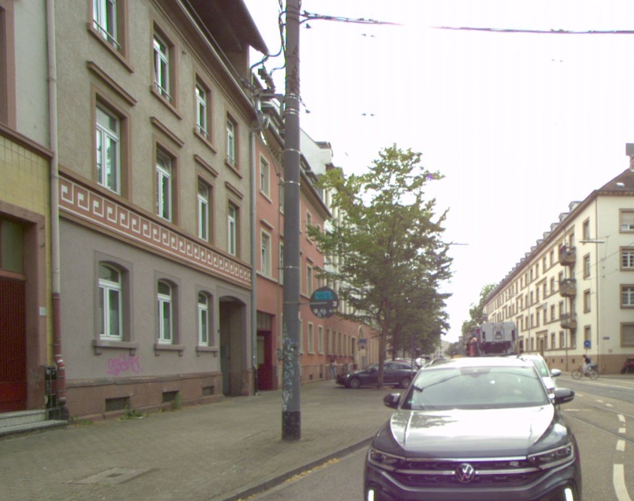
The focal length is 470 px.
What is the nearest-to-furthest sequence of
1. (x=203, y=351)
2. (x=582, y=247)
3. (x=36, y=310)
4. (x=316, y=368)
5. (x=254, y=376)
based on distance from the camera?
(x=36, y=310), (x=203, y=351), (x=254, y=376), (x=316, y=368), (x=582, y=247)

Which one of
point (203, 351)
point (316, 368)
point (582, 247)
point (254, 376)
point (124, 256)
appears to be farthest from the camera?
point (582, 247)

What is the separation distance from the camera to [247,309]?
19.7 meters

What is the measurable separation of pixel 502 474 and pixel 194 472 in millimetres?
5292

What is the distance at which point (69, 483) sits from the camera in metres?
6.49

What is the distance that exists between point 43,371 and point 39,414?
80 centimetres

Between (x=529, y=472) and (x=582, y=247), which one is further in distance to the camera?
(x=582, y=247)

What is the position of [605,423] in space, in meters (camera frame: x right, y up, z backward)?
(6.53, -3.79, -8.96)

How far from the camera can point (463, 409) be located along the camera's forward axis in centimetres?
580

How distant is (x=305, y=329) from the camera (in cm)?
2726

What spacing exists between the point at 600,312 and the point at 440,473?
37837mm

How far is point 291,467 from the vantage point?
692 centimetres

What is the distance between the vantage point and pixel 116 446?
880cm

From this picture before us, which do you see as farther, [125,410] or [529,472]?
[125,410]

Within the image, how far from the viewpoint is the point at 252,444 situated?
878 cm

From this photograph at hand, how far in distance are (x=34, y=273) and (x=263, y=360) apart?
13.3 meters

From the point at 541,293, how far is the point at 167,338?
5084 cm

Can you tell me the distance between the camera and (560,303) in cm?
4545

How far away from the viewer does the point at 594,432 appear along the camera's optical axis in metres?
8.09

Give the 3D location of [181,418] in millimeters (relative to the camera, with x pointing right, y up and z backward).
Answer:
(-3320, -4304, -12628)

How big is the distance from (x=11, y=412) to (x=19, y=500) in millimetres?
4195

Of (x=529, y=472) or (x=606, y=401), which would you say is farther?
(x=606, y=401)

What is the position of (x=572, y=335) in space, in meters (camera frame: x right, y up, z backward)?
(24.82, -7.54, -40.81)
